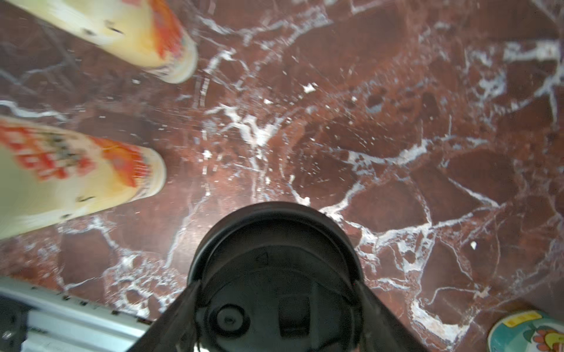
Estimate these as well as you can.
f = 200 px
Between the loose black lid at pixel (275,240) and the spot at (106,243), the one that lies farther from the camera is the spot at (106,243).
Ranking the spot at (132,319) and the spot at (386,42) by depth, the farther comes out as the spot at (132,319).
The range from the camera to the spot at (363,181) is 8.9 inches.
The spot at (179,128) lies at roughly 9.9 inches from the camera.
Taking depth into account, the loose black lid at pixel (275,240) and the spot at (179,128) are 8.8 inches apart.
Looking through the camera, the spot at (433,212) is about 8.7 inches away.
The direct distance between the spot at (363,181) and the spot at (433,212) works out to 3.2 inches.
